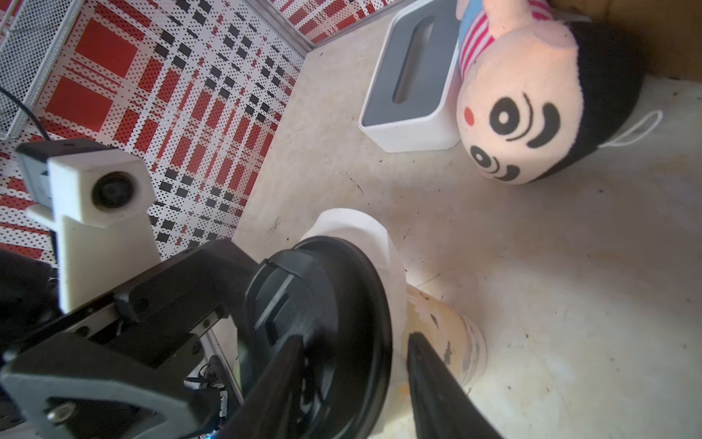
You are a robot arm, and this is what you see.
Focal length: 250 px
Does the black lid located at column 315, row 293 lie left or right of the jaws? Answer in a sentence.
The side of the gripper that the black lid located at column 315, row 293 is on is the left.

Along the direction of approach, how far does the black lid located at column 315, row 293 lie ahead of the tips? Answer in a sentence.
Looking down the gripper's axis, the fingertips are behind the black lid located at column 315, row 293 by 14 mm.

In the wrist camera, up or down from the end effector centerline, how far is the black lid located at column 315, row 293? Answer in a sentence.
For the arm to point straight at the black lid located at column 315, row 293, its up/down shift in the gripper's own frame is 17 mm up.

